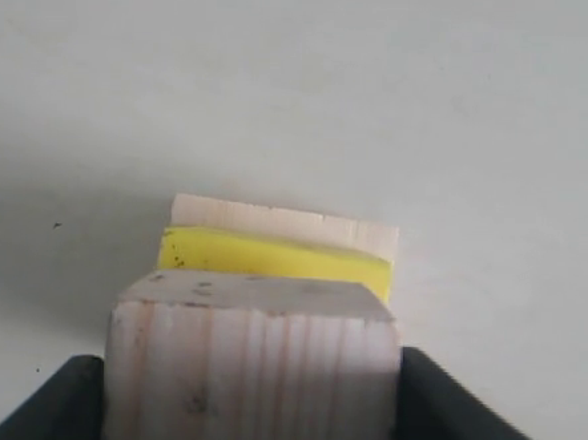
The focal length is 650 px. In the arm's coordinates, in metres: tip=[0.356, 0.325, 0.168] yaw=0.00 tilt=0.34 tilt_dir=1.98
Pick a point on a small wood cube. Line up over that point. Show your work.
Small wood cube: pixel (252, 383)
Spot straight below the gripper: (245, 404)
Offset right in the picture ≈ 0.002 m
Offset up in the picture ≈ 0.008 m
Picture right, in the arm's axes = (cos(yaw), sin(yaw)) = (cos(0.00), sin(0.00)) = (1.000, 0.000)
Picture up, in the arm's axes = (-sin(yaw), cos(yaw)) = (0.000, 1.000)
Move = offset right × picture right + offset up × picture up = 0.002 × (1.000, 0.000) + 0.008 × (0.000, 1.000) = (0.002, 0.008) m
Goal = tip + move = (0.356, 0.325) + (0.002, 0.008) = (0.358, 0.333) m
Distance to move = √(0.002² + 0.008²) = 0.008 m
Already lined up (within 0.02 m)? 0.008 < 0.02, so yes
